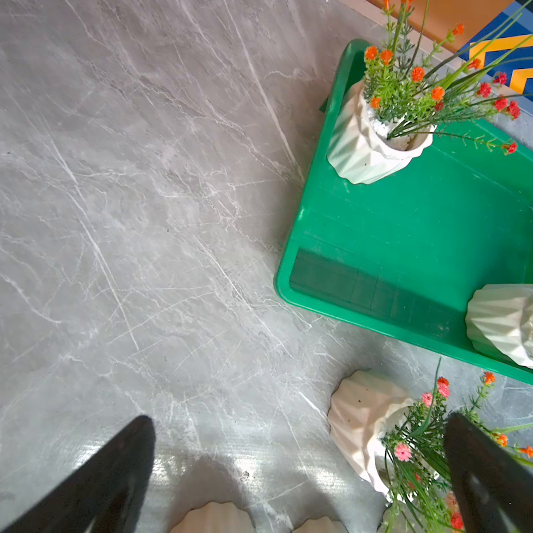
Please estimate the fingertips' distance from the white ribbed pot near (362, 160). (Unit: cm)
25.2 cm.

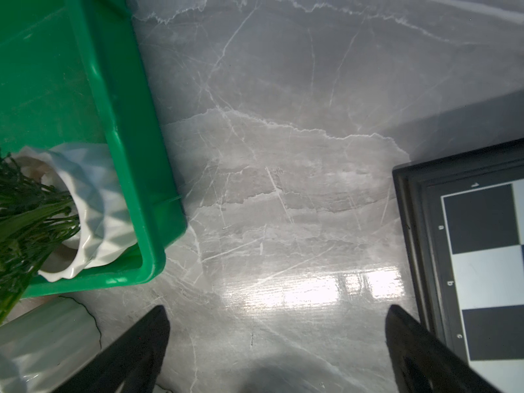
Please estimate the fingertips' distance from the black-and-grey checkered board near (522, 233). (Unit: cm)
14.9 cm.

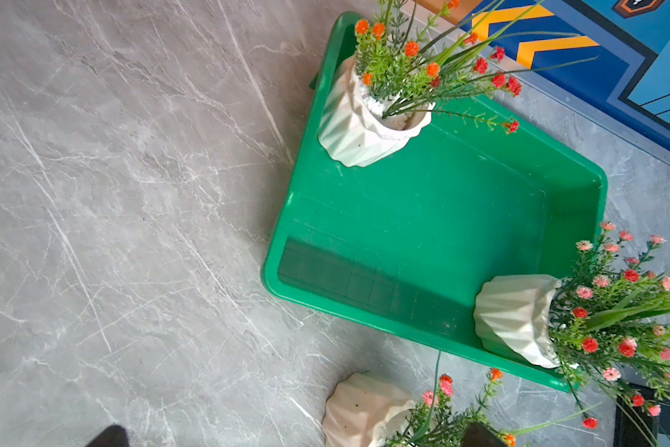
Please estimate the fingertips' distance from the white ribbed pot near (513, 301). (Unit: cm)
35.2 cm.

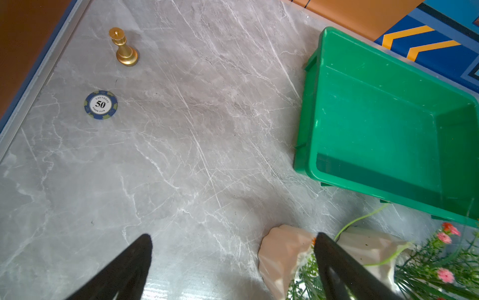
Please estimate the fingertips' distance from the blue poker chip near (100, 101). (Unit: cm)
26.3 cm.

